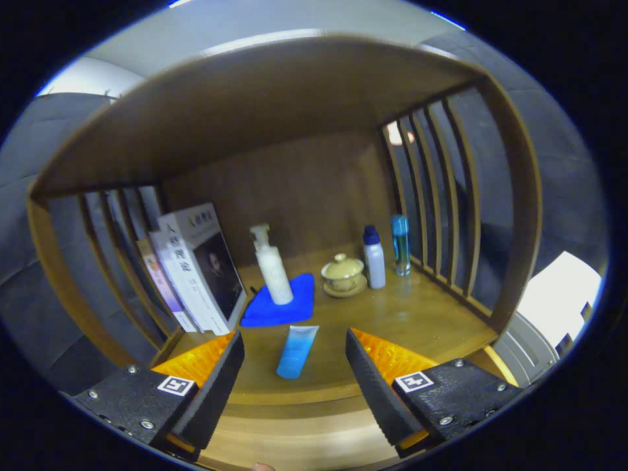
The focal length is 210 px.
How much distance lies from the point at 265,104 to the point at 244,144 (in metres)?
0.166

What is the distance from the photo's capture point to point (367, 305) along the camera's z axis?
36.2 centimetres

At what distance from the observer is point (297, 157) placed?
42.8 centimetres

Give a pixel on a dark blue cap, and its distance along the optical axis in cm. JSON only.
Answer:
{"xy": [371, 235], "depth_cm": 38.0}

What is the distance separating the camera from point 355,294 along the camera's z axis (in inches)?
15.43

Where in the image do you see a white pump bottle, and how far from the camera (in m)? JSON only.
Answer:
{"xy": [272, 265], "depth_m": 0.373}

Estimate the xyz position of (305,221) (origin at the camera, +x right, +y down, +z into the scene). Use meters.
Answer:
(-0.018, -0.035, 0.468)

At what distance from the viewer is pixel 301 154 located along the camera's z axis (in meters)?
0.427

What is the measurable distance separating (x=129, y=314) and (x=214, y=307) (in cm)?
15.3

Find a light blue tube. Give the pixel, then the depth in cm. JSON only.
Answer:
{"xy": [297, 352], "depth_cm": 24.6}

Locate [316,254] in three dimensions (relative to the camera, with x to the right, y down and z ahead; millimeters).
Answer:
(7, 49, 491)

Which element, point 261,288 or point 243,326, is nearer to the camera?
point 243,326

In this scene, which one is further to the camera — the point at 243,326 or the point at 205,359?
the point at 243,326

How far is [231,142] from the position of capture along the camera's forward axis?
0.999 ft

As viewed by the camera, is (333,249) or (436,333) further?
(333,249)

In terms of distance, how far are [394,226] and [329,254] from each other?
0.171m

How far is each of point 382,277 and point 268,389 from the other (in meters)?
0.301

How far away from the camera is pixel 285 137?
367mm

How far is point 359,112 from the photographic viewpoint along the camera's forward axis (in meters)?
0.285

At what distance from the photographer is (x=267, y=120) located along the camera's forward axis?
0.807ft

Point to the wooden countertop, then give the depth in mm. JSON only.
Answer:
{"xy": [422, 314], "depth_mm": 295}

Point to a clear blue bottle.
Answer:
[400, 244]

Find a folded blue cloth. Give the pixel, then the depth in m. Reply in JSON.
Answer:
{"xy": [298, 307], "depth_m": 0.362}
